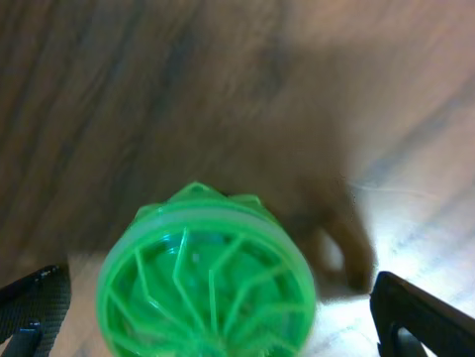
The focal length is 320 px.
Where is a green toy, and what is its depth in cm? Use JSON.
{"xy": [206, 294], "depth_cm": 7.3}
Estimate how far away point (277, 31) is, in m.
0.082
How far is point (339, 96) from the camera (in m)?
0.086
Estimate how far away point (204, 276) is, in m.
0.072
